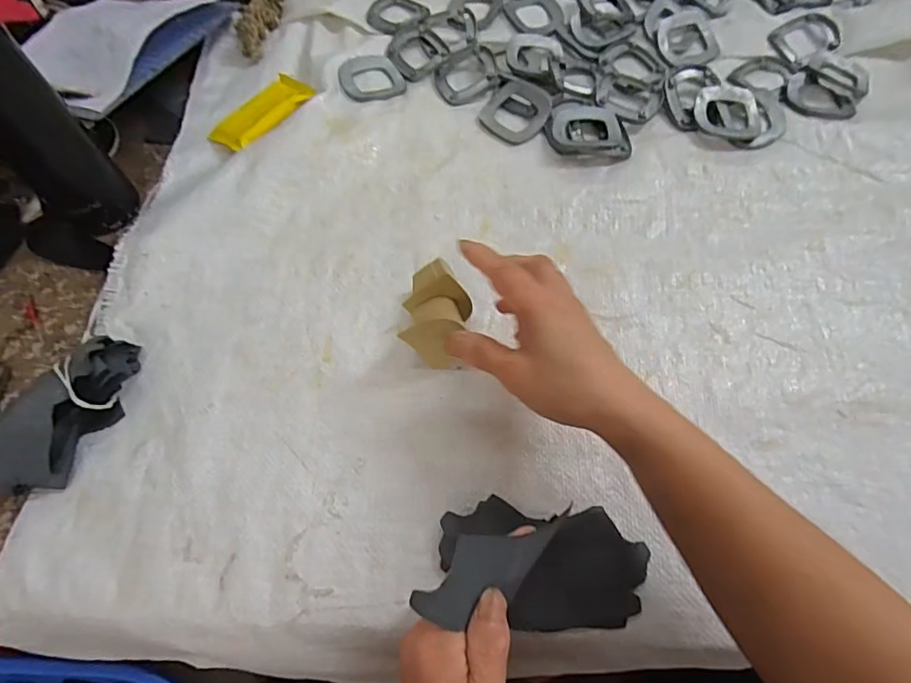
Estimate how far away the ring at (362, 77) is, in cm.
49.3
